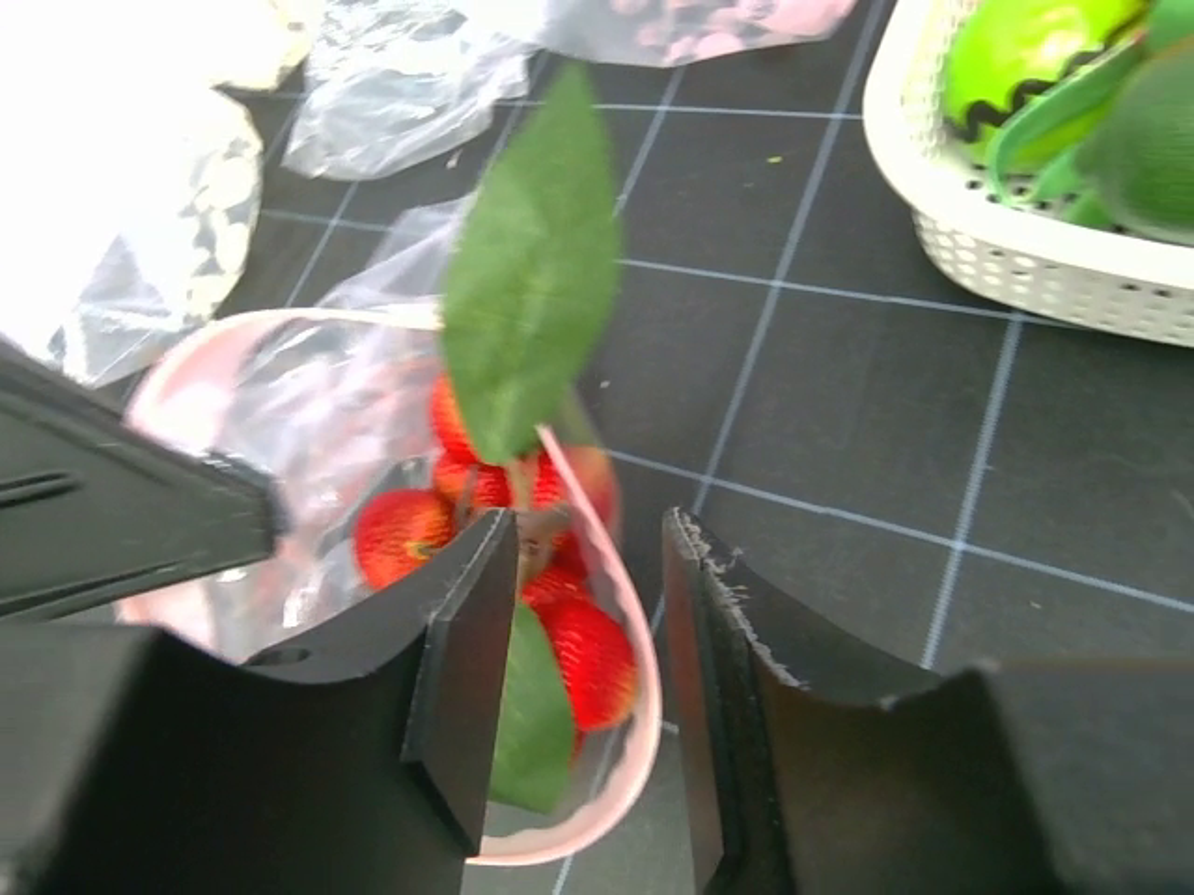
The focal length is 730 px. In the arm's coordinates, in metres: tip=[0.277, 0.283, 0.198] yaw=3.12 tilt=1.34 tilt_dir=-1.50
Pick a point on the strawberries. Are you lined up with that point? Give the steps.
Strawberries: pixel (569, 646)
Going straight down, the gripper lands at: (747, 669)
Error right in the picture: about -0.027 m
Error up in the picture: about -0.012 m (measured in the arm's xy plane; from this camera angle, the point appears above the landing spot)
Picture right, in the arm's axes = (cos(yaw), sin(yaw)) = (cos(3.12), sin(3.12)) = (-1.000, 0.022)
Picture up, in the arm's axes = (-sin(yaw), cos(yaw)) = (-0.022, -1.000)
Move = error right * picture right + error up * picture up = -0.027 * (-1.000, 0.022) + (-0.012) * (-0.022, -1.000) = (0.027, 0.011) m
Target = tip + move = (0.277, 0.283) + (0.027, 0.011) = (0.304, 0.294) m
Distance to move = sqrt(0.027^2 + 0.011^2) = 0.029 m
Lined up (within 0.02 m)? 0.029 >= 0.02, so no
